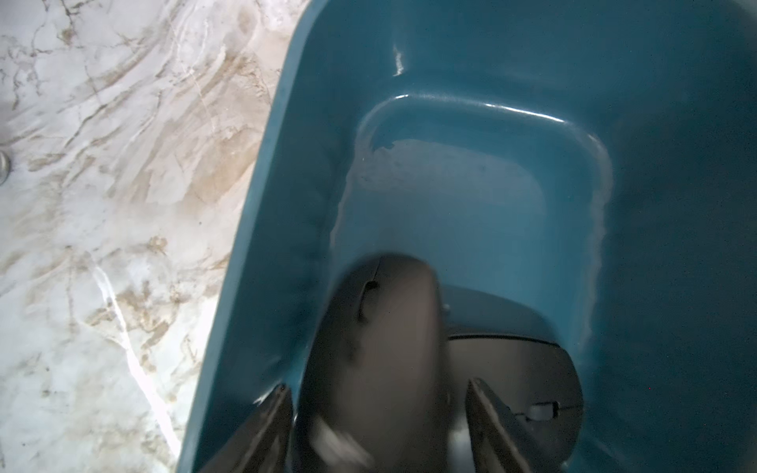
Depth of the teal plastic bin at <656, 204> from the viewer? [cm] Number only. 10.9
so is the teal plastic bin at <656, 204> left of the tool tip or what
Reply YES or NO. NO
Quick one: in the hand's frame, is the teal plastic bin at <656, 204> up or down from the tool line, and how far? [cm] Number only. Use signs: + is up. +5.3
